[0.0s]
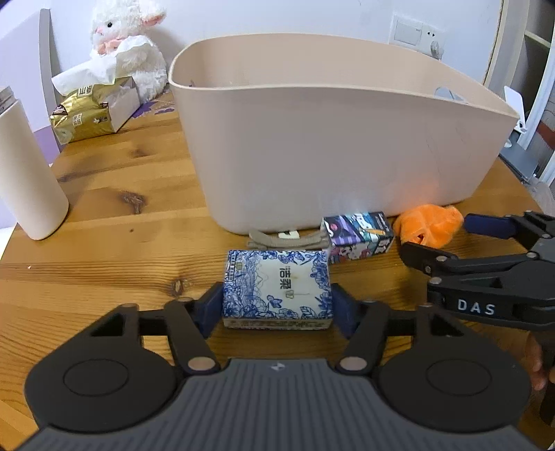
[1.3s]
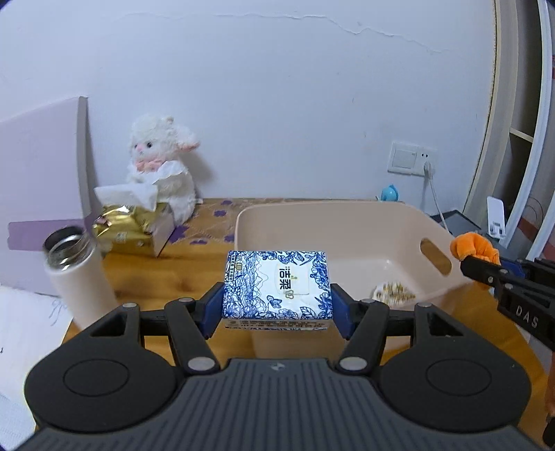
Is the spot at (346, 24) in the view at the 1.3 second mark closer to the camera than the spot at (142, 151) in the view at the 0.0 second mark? No.
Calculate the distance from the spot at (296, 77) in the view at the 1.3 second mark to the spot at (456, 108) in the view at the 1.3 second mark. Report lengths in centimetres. About 49.7 centimetres.
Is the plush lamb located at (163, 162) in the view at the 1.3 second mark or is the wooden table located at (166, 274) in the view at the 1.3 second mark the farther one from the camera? The plush lamb.
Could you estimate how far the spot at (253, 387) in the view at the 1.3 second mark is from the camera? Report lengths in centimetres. About 5.2 centimetres.
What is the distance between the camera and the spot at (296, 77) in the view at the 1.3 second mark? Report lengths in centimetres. About 50.8 centimetres.
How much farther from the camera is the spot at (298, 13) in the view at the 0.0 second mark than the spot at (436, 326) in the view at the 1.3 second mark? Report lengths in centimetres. 32.0 centimetres.
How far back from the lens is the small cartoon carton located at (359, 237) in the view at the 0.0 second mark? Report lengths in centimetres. About 16.8 centimetres.
